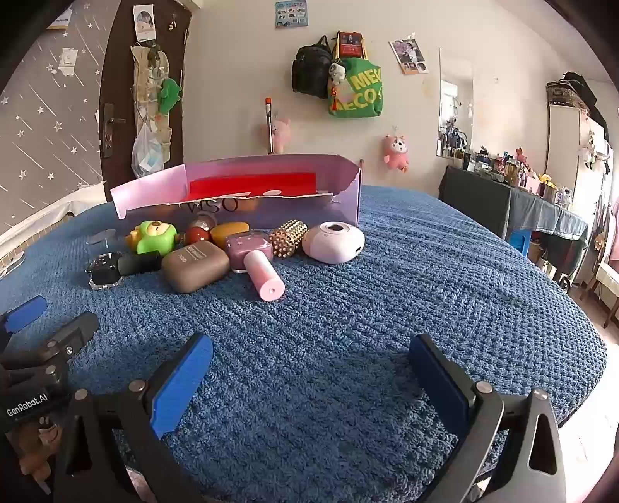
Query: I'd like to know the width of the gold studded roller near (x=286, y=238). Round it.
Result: ~1 inch.
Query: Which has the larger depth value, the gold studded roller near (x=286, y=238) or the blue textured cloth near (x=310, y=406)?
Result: The gold studded roller.
